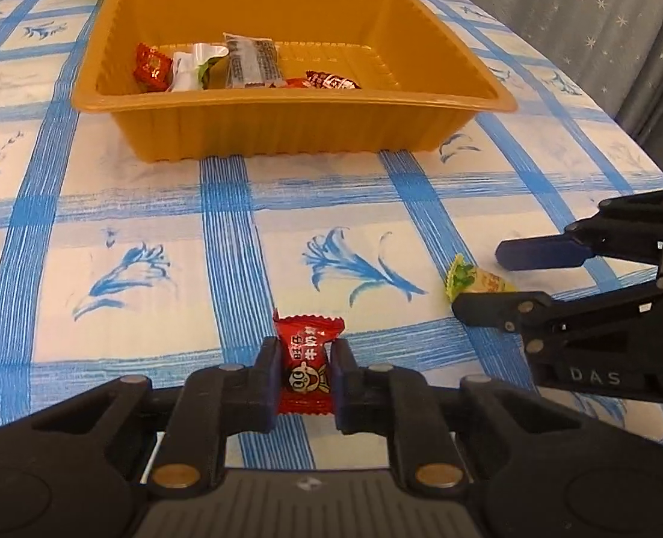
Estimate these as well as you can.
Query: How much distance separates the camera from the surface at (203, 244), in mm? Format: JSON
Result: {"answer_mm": 225}
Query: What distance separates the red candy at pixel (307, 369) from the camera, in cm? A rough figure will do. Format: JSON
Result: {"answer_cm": 14}
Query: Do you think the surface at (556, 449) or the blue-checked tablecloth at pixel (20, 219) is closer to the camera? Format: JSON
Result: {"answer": "surface at (556, 449)"}
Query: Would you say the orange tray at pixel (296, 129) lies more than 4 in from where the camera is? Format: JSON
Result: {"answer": true}
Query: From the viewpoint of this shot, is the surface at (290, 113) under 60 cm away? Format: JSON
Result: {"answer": true}
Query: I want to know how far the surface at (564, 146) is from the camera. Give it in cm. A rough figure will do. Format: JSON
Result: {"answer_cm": 37}
